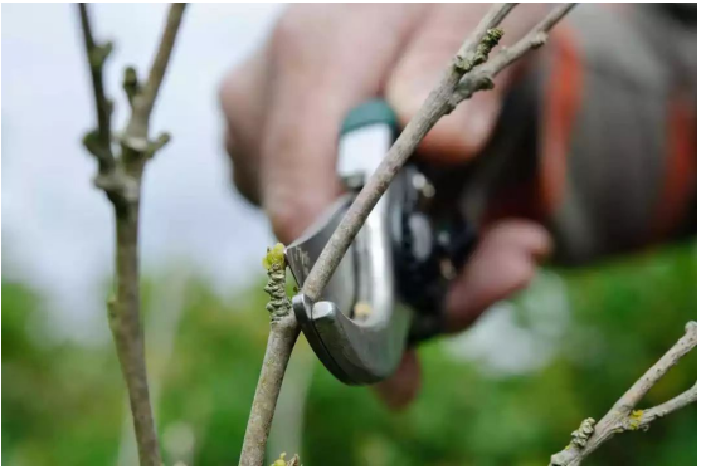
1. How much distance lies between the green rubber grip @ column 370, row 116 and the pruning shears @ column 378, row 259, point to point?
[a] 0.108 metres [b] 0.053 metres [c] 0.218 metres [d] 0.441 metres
[a] 0.108 metres
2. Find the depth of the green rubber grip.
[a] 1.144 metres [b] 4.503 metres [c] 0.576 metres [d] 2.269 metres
[c] 0.576 metres
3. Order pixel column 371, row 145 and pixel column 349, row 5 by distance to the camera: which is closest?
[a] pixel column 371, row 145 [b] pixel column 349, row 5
[a] pixel column 371, row 145
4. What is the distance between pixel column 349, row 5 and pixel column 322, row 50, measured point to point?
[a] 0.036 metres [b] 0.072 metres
[a] 0.036 metres
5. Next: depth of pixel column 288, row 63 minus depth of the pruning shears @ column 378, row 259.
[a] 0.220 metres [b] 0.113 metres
[a] 0.220 metres
